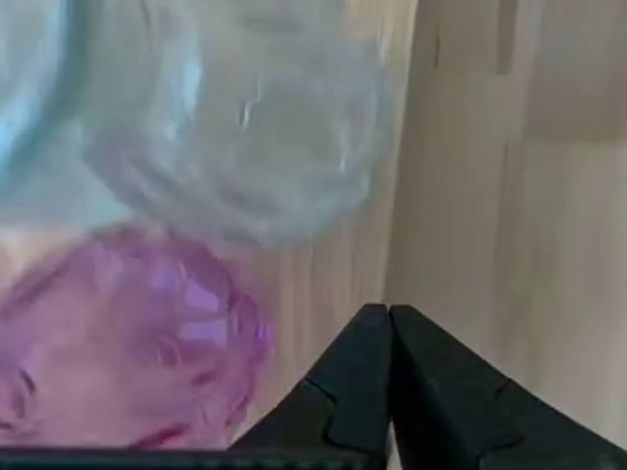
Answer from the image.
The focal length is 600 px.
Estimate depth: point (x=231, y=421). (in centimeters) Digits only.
17.7
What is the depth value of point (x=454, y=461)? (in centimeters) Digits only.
6.6
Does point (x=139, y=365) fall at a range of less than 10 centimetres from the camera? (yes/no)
No.
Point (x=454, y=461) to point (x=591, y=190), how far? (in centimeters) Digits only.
14.1
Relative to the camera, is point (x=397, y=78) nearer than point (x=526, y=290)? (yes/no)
Yes.
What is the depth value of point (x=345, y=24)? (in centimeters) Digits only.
15.9
